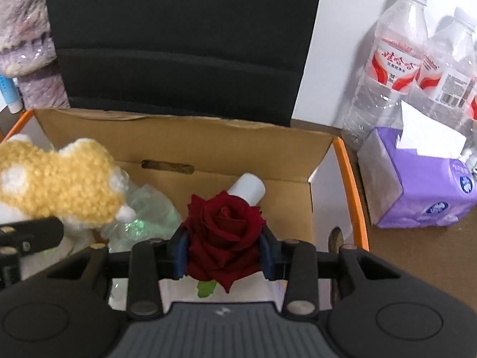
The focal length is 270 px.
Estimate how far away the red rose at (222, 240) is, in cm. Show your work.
Actual span: about 4.6 cm
Endpoints: (218, 281), (228, 193)
Span in pixels = sqrt((228 - 218)^2 + (281 - 193)^2) = 89 px
Distance = focal length * actual span / span in pixels = 270 * 4.6 / 89 = 14.0 cm
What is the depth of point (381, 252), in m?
0.23
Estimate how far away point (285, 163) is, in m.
0.26
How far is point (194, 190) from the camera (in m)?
0.27
